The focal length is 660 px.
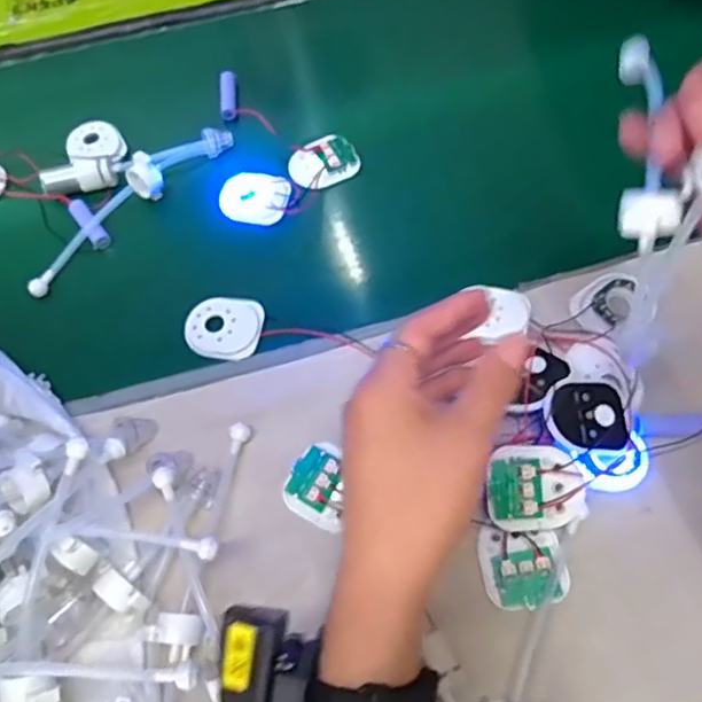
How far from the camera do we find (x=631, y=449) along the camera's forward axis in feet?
1.363

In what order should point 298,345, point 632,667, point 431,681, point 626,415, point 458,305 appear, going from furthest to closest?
point 298,345
point 626,415
point 632,667
point 458,305
point 431,681

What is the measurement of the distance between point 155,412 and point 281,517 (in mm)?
120

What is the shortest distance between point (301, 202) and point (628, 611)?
1.225 feet

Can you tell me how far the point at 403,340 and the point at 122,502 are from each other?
0.229 m

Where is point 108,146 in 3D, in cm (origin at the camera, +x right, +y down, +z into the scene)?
(-22.1, -18.6, 59.7)

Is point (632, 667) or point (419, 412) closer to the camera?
point (419, 412)

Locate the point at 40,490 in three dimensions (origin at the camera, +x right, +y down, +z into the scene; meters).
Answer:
(-0.179, 0.080, 0.382)

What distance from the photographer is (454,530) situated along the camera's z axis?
0.951 ft

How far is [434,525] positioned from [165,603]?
0.200 m

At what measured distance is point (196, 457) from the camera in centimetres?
44.1

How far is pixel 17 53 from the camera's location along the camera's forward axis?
2.205 feet

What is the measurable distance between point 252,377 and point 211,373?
0.102 feet

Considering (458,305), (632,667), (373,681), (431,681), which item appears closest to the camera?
(373,681)

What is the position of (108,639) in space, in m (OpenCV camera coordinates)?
(-0.145, 0.172, 0.396)

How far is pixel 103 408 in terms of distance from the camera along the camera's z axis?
1.516 ft

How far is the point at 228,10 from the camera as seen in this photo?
2.255 ft

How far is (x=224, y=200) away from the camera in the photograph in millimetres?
553

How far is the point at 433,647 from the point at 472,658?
0.092 ft

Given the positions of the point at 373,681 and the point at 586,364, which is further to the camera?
the point at 586,364

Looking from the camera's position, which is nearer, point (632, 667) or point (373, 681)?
point (373, 681)

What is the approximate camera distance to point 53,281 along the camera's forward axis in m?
0.530

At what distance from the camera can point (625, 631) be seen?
1.265ft
